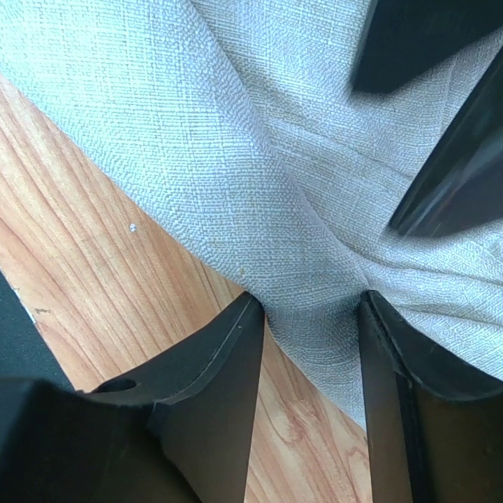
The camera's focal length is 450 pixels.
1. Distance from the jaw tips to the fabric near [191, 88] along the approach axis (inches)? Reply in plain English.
The approach-axis offset between the TCP and the fabric near [191, 88] is 0.9 in.
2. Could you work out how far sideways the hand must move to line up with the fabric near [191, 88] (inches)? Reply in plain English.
To line the gripper up with the fabric near [191, 88], it needs to move 1.1 in to the left.
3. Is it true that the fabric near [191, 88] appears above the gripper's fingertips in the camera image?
Yes.
